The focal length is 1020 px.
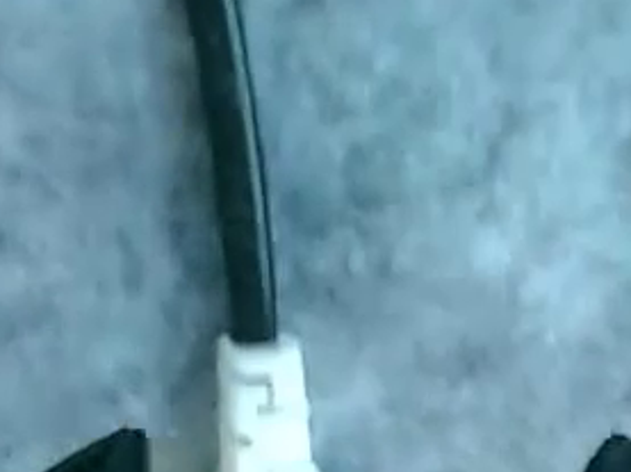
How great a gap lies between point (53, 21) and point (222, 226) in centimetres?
2.8

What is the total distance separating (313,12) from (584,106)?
0.105 feet

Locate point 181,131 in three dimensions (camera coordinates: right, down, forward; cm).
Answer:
(-1.5, -1.1, 11.1)

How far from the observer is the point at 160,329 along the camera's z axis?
120 millimetres

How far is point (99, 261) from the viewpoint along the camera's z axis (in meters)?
0.115

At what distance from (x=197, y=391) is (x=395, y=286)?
0.027 m

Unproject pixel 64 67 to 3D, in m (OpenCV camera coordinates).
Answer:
(-0.026, -0.018, 0.107)

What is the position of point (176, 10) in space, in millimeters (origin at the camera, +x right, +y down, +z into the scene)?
(-14, -23, 106)

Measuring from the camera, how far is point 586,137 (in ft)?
0.384

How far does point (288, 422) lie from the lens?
4.62 inches

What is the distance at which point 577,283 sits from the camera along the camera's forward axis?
0.124 m

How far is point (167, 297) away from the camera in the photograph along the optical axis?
0.118m

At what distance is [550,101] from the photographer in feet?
0.378

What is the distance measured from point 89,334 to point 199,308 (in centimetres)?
1.3

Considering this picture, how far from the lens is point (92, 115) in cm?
10.9

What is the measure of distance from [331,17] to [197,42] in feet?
0.047

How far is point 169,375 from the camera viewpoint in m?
0.122

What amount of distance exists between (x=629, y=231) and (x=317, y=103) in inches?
1.57
